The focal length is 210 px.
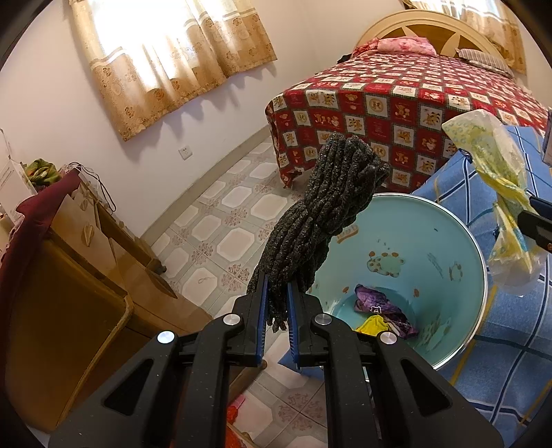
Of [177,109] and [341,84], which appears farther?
[177,109]

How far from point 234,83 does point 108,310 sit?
6.080 ft

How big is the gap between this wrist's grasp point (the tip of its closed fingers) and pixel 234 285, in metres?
0.895

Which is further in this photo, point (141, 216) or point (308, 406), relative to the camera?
point (141, 216)

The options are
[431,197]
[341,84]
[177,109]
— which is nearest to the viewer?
[431,197]

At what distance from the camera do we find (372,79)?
65.0 centimetres

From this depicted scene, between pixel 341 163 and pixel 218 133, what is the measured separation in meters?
1.728

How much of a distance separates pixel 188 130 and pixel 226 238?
0.879 metres

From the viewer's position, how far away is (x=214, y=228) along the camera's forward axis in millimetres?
1292

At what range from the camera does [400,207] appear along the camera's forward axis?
0.811 feet

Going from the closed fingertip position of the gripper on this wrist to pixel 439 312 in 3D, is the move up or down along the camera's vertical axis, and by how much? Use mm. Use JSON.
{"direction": "down", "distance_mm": 87}

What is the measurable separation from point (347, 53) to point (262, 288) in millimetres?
2883

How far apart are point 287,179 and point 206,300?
31.89 inches

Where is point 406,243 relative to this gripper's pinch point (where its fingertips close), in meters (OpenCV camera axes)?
(0.198, -0.010, 0.149)

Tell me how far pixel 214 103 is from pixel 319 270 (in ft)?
5.406

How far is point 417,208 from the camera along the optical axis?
0.758ft

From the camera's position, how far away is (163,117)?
1.181 metres

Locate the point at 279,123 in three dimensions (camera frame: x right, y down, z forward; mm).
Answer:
(13, -501, 953)

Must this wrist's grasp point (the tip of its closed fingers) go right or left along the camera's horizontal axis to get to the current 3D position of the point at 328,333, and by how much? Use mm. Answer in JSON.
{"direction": "right", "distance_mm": 19}

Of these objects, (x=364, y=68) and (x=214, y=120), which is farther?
(x=214, y=120)

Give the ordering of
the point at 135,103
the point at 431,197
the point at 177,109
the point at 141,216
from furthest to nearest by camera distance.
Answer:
the point at 141,216 > the point at 177,109 > the point at 135,103 > the point at 431,197

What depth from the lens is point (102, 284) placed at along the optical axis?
0.769 ft

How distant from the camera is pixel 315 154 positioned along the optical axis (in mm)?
997

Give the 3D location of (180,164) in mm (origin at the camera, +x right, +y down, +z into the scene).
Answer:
(-714, -465, 1419)

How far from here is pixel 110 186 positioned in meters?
1.054

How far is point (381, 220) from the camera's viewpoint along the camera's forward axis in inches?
10.89

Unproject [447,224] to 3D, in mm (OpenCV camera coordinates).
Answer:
(209, -3, 198)
